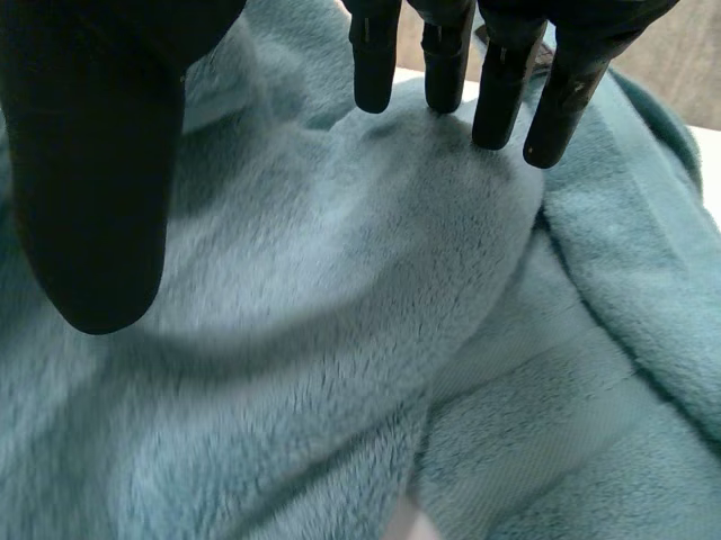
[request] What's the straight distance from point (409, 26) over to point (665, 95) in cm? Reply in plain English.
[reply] Around 45.7 centimetres.
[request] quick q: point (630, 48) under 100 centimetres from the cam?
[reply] Yes
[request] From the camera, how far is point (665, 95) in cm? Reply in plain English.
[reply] 56.9 centimetres from the camera.
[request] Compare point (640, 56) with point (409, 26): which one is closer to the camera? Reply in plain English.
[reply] Point (640, 56) is nearer the lens.
